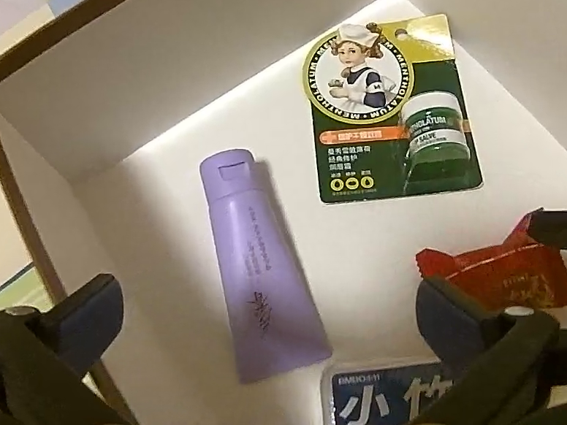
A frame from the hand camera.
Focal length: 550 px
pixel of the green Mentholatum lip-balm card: 392,116
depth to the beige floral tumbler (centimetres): Not visible.
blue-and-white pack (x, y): 370,401
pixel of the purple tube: 259,261
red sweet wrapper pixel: 492,280
